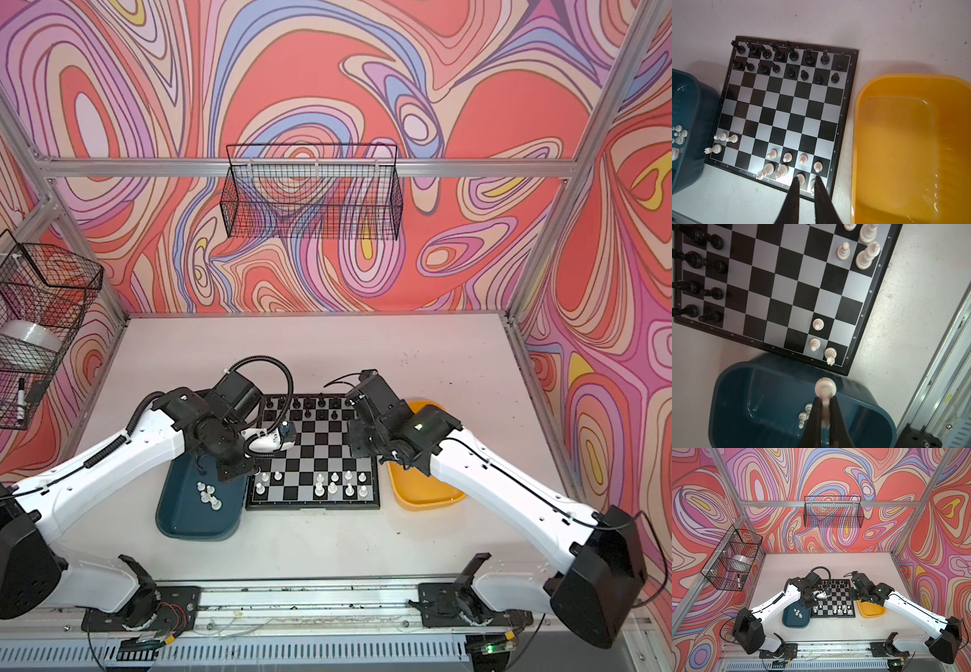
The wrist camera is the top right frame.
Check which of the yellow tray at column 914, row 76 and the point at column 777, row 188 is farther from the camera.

point at column 777, row 188

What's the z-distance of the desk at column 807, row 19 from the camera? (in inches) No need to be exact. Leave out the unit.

11

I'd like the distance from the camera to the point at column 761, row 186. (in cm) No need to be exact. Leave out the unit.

25

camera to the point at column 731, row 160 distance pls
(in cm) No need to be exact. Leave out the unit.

25

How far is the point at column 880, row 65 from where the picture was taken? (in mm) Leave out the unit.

270

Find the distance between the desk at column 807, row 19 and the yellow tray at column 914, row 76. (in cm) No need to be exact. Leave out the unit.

24

